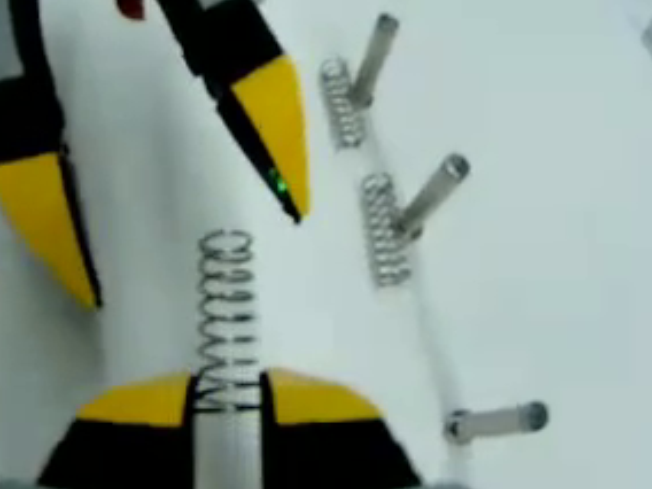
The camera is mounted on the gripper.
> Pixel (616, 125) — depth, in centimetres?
Around 31.2 cm
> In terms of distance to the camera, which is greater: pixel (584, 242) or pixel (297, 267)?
Pixel (584, 242)
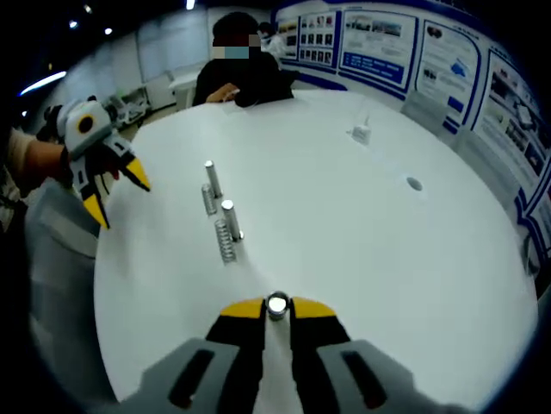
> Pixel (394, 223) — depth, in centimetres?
Around 22.8 cm
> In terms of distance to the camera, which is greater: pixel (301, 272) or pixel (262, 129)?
Pixel (262, 129)
